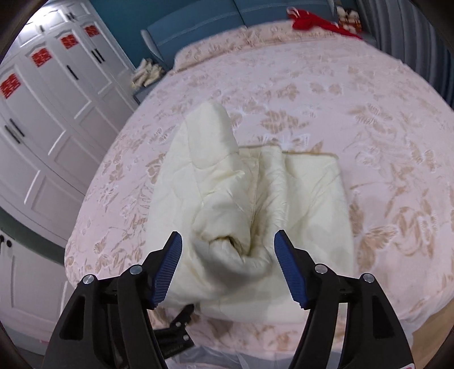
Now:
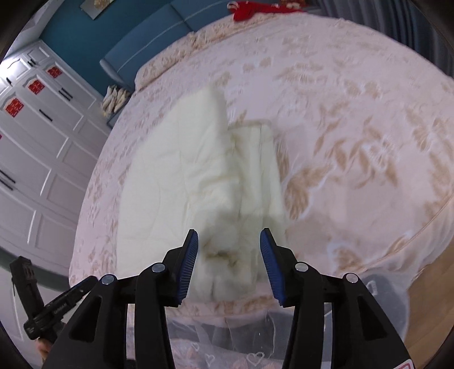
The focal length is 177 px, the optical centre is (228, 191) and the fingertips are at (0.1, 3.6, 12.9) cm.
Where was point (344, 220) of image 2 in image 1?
[395, 282]
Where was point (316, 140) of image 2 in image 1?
[387, 201]
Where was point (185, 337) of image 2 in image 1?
[217, 363]
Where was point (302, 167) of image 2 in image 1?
[374, 227]
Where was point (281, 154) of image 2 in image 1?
[358, 207]
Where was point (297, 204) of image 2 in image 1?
[366, 261]
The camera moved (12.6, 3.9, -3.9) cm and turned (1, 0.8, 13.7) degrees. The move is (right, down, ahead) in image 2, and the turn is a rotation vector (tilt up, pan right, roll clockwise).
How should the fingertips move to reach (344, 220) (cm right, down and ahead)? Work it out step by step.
Same point in image 1: (395, 282)
Lens distortion: too large to triangulate
Depth: about 18.1 cm
Right of the camera: about 14.4 cm
Down from the camera: about 3.6 cm
Offset = (right, down, depth) - fingertips = (14.4, 3.6, 18.1) - (0.1, 3.6, 12.9) = (14.3, 0.0, 5.2) cm
Between the fingers? no
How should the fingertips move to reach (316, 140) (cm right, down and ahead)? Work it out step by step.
Same point in image 1: (387, 201)
Lens distortion: too large to triangulate
Depth: about 25.2 cm
Right of the camera: about 14.3 cm
Down from the camera: about -8.3 cm
Offset = (right, down, depth) - fingertips = (14.3, -8.3, 25.2) - (0.1, 3.6, 12.9) = (14.2, -11.9, 12.3) cm
Between the fingers? no
